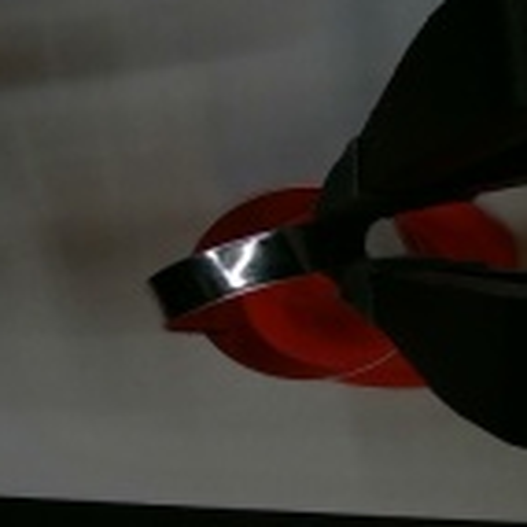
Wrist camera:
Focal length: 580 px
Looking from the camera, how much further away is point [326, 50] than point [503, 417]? 12.4 cm.
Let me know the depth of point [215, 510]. 24.5 cm.
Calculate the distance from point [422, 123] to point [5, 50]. 17.8 cm.
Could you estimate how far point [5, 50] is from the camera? 22.7 cm.
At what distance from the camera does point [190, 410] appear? 23.8 cm.
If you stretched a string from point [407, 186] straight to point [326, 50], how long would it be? 10.6 cm.
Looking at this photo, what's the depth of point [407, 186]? 11.0 cm.
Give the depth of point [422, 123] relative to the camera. 9.0 cm.
